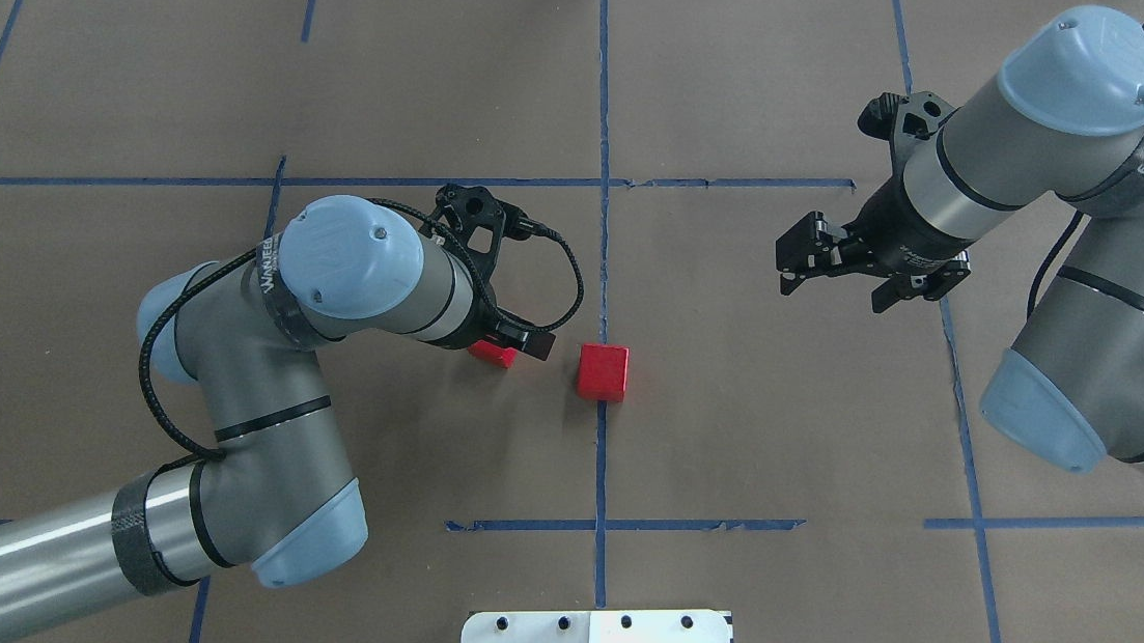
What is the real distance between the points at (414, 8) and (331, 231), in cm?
64.4
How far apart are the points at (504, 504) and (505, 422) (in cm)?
8.5
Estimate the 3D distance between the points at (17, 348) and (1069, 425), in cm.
102.5
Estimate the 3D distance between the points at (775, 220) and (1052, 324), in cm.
45.7
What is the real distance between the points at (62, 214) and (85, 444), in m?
0.286
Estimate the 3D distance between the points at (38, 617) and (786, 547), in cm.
61.7
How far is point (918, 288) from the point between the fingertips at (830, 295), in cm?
7.6
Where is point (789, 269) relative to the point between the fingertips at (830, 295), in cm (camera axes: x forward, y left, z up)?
-6.1, 5.2, 2.4
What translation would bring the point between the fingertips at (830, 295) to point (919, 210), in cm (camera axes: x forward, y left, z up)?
-16.7, -1.3, 6.5
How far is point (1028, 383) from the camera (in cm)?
44.1
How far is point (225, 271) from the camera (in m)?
0.478
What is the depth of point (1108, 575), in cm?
74.1
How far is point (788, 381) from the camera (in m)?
0.814
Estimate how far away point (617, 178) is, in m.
0.897
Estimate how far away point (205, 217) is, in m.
0.880
